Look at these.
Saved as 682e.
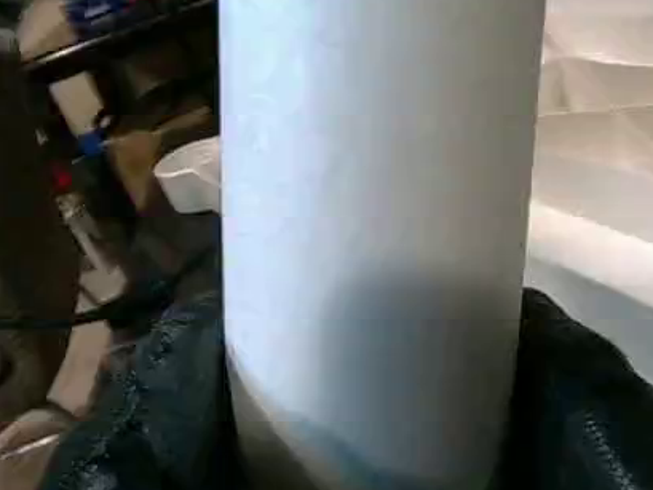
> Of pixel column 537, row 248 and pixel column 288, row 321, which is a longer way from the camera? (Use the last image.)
pixel column 537, row 248
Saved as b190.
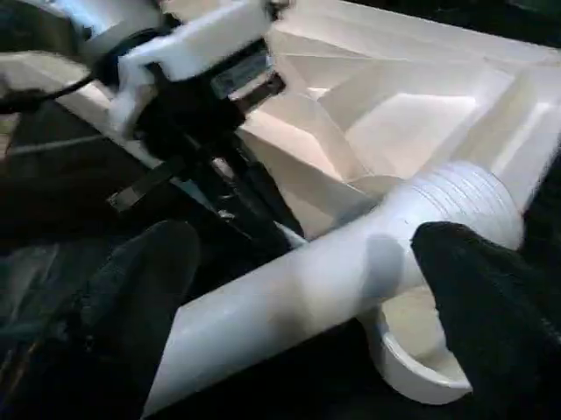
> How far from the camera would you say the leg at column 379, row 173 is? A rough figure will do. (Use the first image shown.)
7 cm
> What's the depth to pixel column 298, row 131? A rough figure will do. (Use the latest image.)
30 cm
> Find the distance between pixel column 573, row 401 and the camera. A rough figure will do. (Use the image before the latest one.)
7 cm
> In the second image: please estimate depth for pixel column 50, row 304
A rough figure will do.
20 cm
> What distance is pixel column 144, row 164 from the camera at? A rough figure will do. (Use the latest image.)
28 cm
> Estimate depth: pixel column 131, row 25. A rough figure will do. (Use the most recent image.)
17 cm
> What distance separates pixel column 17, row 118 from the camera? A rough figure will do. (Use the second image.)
33 cm
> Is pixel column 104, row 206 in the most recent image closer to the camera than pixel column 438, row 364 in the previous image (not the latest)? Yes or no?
no
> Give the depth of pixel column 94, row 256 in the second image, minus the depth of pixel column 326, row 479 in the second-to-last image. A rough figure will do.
14 cm
